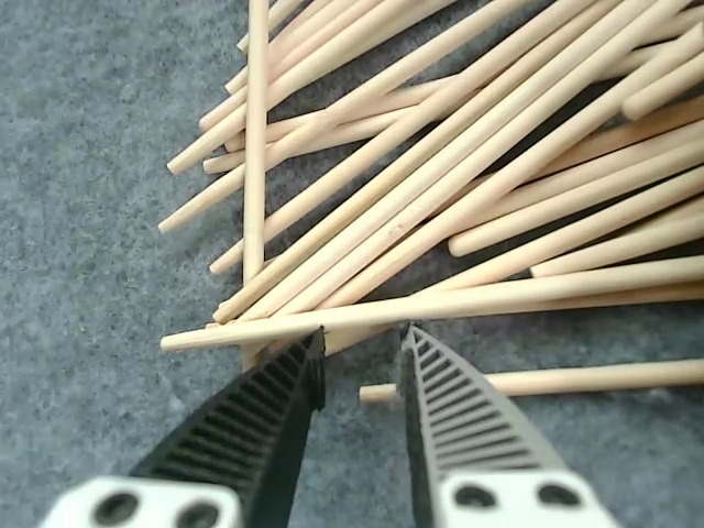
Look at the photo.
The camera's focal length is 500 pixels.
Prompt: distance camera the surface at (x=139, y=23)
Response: Maybe 0.162 m.

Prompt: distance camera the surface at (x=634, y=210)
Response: Maybe 0.121 m.

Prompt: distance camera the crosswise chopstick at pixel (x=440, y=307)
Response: Maybe 0.121 m.

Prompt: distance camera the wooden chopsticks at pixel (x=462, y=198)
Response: Maybe 0.129 m.

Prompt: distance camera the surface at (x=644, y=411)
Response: Maybe 0.123 m.

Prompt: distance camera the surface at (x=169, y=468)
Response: Maybe 0.081 m.

